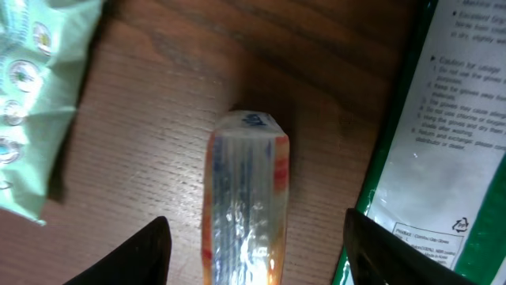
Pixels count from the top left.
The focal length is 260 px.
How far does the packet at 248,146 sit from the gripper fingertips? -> approximately 37 millimeters
